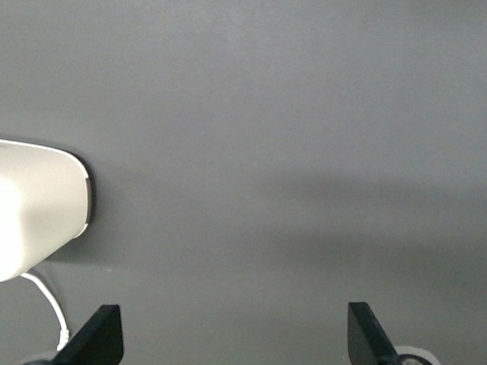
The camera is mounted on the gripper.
Tell me the horizontal and vertical moves to align the end effector with the white toaster seen at x=8, y=207. I need it in cm. Positive means left and up. [25.8, 1.4]
